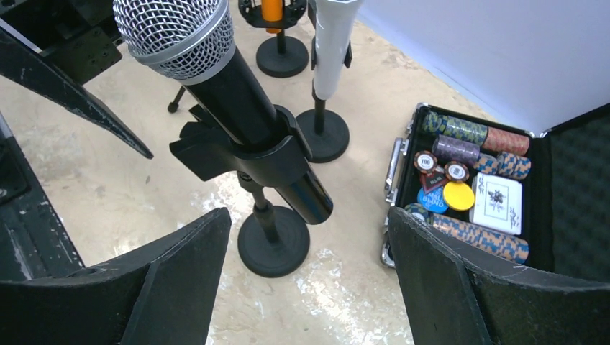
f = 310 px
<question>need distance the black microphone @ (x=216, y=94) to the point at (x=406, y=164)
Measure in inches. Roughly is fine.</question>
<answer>15 in.</answer>
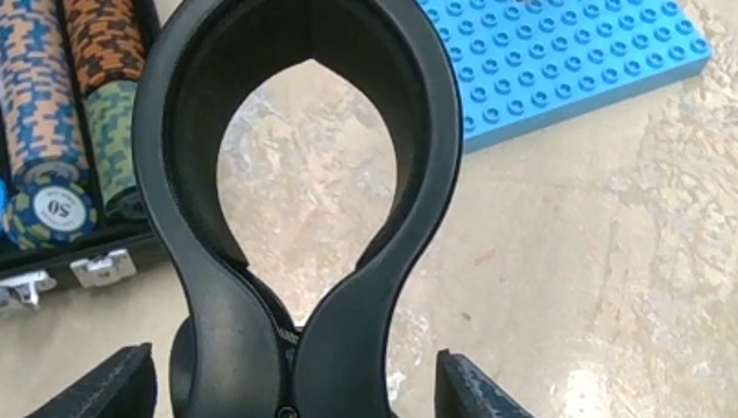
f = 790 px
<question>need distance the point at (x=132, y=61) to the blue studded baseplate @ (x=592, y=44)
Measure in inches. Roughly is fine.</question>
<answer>11 in.</answer>
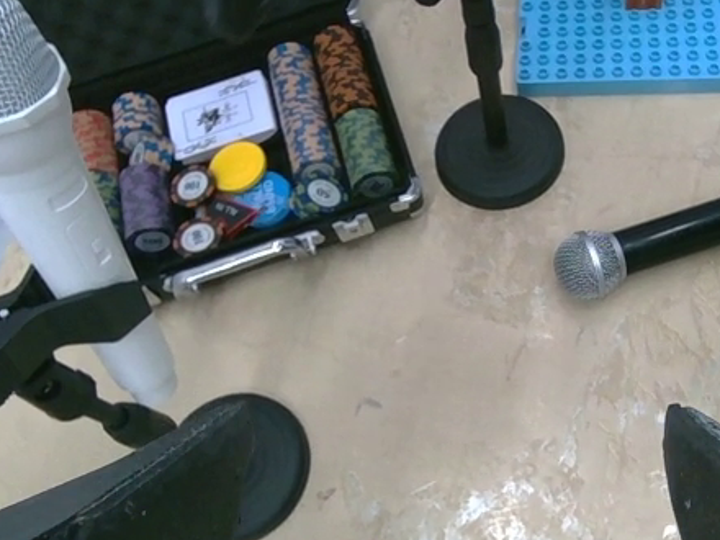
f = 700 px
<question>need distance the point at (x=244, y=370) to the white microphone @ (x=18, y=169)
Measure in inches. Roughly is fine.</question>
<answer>13 in.</answer>
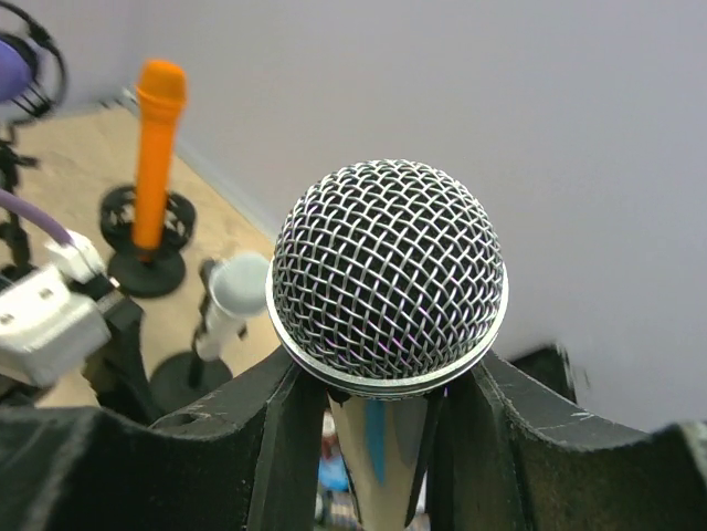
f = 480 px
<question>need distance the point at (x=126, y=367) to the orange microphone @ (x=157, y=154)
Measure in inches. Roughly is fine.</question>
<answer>11 in.</answer>
